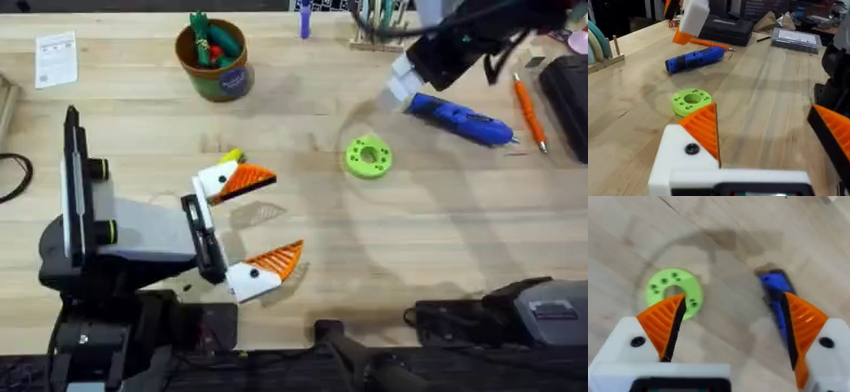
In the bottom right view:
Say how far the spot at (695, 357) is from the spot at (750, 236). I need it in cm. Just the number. 24.3
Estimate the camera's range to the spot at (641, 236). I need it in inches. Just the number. 12.3
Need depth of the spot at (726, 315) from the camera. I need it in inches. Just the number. 14.5
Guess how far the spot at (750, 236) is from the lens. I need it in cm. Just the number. 33.7
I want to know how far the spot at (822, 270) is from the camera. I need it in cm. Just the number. 37.2
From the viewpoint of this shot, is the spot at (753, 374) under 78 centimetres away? Yes.
